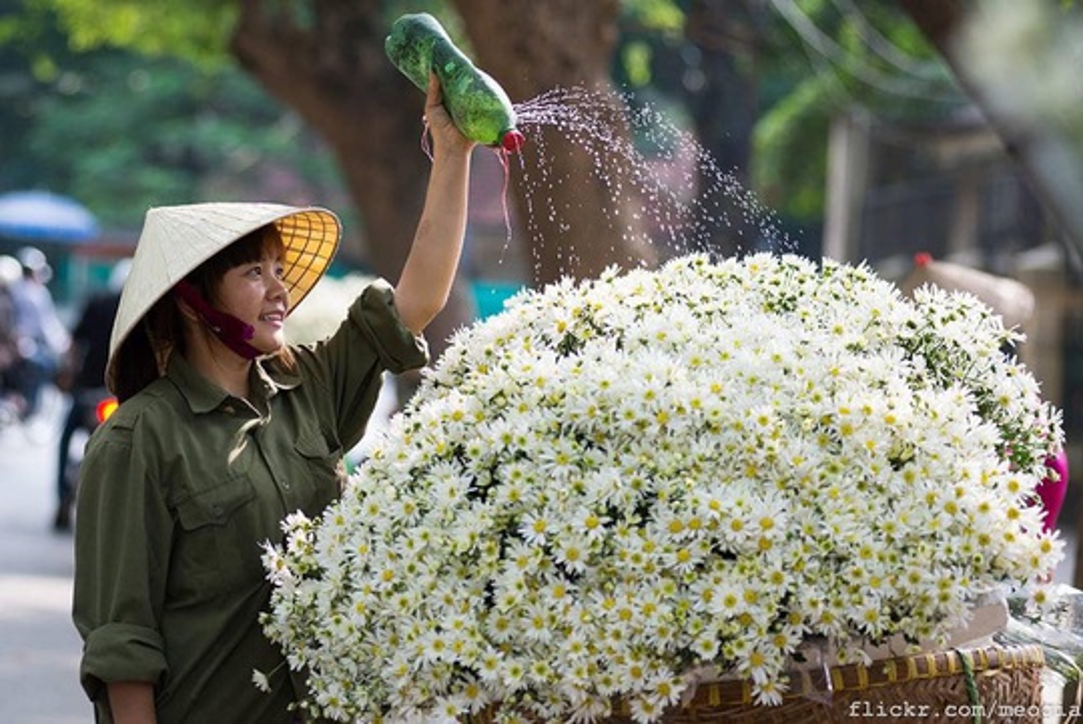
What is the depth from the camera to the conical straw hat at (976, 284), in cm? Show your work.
Edge pixels: (911, 270), (1034, 311)
True size parallel to the image plane ≈ 36.8 cm
Apparent size = √((1034 − 911)² + (311 − 270)²) = 130 px
Focal length ≈ 4050 px
Distance = focal length × true size / apparent size = 4050 × 36.8 / 130 = 1146.5 cm
